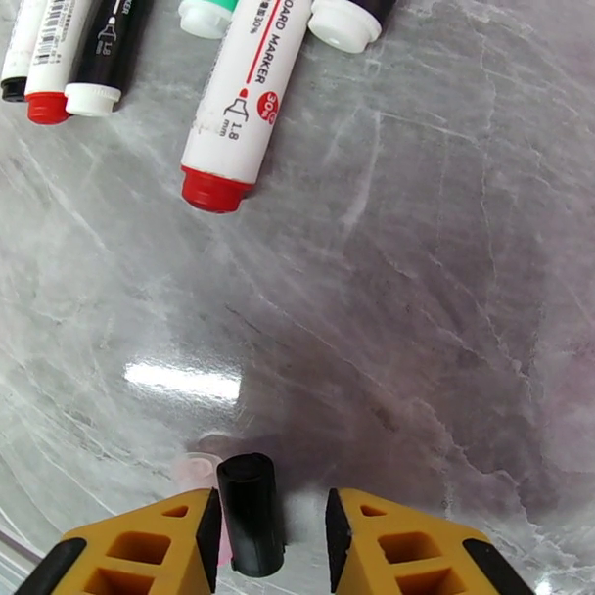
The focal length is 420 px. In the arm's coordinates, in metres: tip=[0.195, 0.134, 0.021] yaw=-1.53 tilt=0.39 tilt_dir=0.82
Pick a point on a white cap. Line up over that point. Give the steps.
White cap: at (90, 100)
Spot straight below the gripper: (296, 470)
Gap right in the image ≈ -0.047 m
Gap up in the image ≈ 0.097 m
Image right, in the arm's axes = (cos(yaw), sin(yaw)) = (cos(-1.53), sin(-1.53)) = (0.041, -0.999)
Image up, in the arm's axes = (-sin(yaw), cos(yaw)) = (0.999, 0.041)
Move = gap right × image right + gap up × image up = -0.047 × (0.041, -0.999) + 0.097 × (0.999, 0.041) = (0.095, 0.051) m
New position = tip + move = (0.195, 0.134) + (0.095, 0.051) = (0.290, 0.185) m
Length of the move = √(0.095² + 0.051²) = 0.108 m
Already lined up (within 0.02 m)? 0.108 ≥ 0.02, so no
